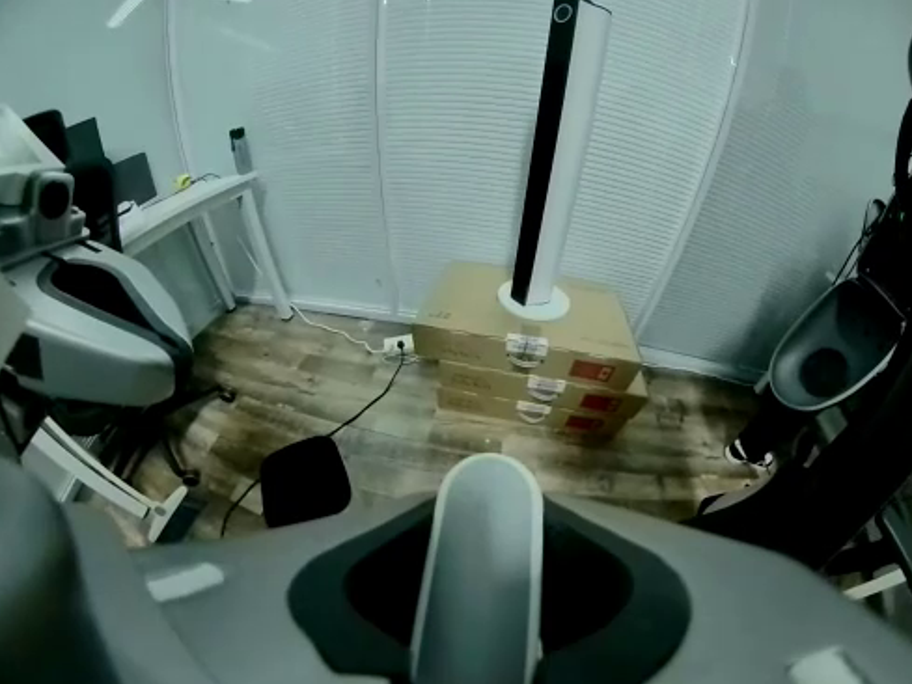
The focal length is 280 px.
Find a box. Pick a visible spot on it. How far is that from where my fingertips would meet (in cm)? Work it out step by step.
Where the fingertips would meet: at (475, 485), depth ≈ 10.7 cm
Box: at (590, 347), depth ≈ 81.1 cm
Forward = object depth - fingertip depth = 81.1 - 10.7 = 70.4 cm
Right of the fingertips ≈ 29.6 cm
Down from the fingertips ≈ -6.9 cm
Straight-line distance = √(forward² + right² + down²) = √(70.4² + 29.6² + (-6.9)²) = 76.7 cm
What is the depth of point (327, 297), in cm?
135.1
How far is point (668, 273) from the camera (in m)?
1.042
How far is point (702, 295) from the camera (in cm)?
108.9
